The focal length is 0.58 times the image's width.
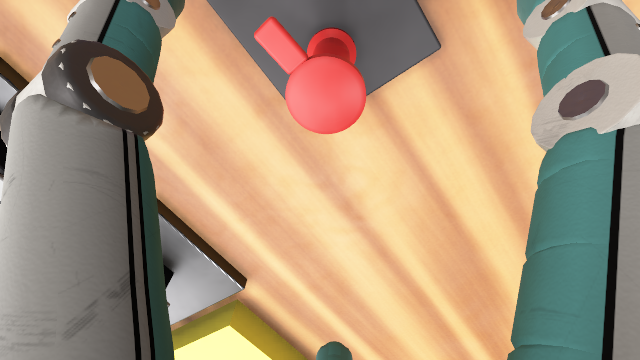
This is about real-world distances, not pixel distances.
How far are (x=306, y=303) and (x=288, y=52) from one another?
271 mm

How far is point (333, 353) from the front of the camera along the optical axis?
0.596 feet

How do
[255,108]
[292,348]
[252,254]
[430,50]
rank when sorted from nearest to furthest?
1. [430,50]
2. [255,108]
3. [252,254]
4. [292,348]

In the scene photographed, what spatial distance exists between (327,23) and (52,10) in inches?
6.74

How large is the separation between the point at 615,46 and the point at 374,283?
0.308 m

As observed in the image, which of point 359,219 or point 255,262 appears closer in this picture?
point 359,219

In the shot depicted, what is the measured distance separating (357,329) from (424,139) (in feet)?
0.713

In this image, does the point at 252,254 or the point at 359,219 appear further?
the point at 252,254

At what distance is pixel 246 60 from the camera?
0.245 meters

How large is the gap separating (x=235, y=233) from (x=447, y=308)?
210mm

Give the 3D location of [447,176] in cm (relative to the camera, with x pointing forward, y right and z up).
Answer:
(28.2, 9.5, 0.3)

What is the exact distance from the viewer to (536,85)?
242 millimetres

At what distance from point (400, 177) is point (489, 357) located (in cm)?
24.6

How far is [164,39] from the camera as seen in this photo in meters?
0.241

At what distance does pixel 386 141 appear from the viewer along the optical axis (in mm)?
270

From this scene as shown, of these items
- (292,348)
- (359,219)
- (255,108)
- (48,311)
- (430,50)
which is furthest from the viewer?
(292,348)

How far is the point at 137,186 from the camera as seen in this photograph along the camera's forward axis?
0.177 feet

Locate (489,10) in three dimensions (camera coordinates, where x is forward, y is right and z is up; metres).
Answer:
(0.221, 0.098, 0.098)

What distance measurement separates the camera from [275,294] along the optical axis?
36.4 centimetres

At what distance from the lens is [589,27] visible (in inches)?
2.68

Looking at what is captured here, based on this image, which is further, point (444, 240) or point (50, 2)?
point (444, 240)

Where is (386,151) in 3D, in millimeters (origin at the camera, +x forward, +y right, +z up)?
(274, 48, 21)

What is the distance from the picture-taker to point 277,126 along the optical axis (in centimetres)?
26.9
